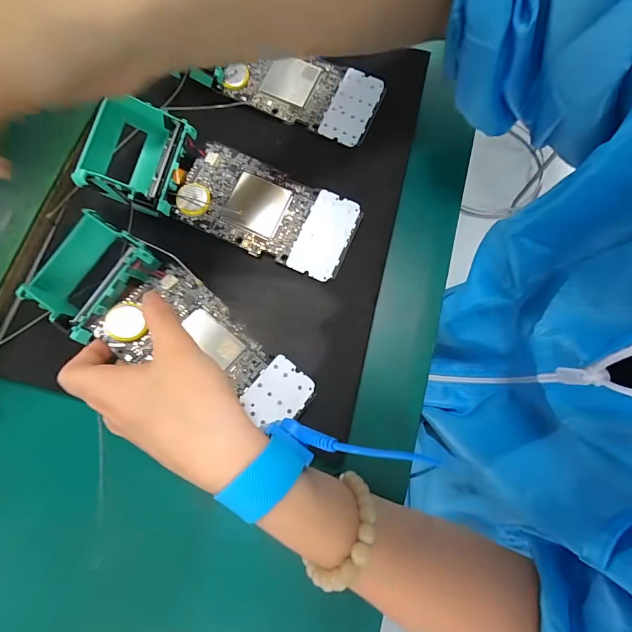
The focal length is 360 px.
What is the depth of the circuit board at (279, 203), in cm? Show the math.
Opposite edges: (185, 177), (348, 248)
Real size ≈ 13.2 cm
Apparent size = √((348 - 185)² + (248 - 177)²) = 178 px
Distance from the camera = focal length · real size / apparent size = 360 · 13.2 / 178 = 26.7 cm
